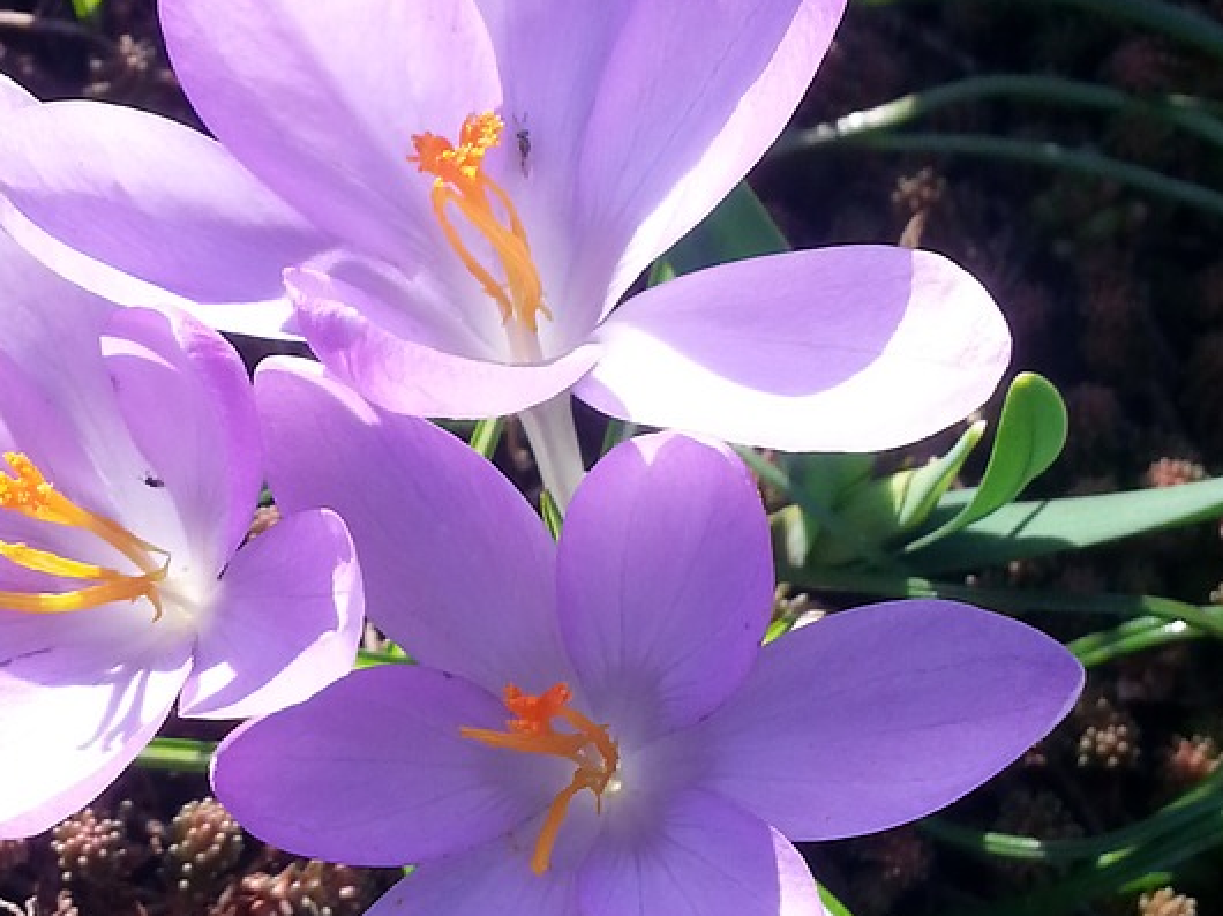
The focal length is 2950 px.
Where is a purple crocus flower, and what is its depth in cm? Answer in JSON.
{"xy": [511, 111], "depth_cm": 18.4}
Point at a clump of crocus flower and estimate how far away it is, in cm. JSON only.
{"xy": [506, 686], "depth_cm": 17.6}
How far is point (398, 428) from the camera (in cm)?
16.4
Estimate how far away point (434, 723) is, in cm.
17.2
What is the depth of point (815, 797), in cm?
16.5
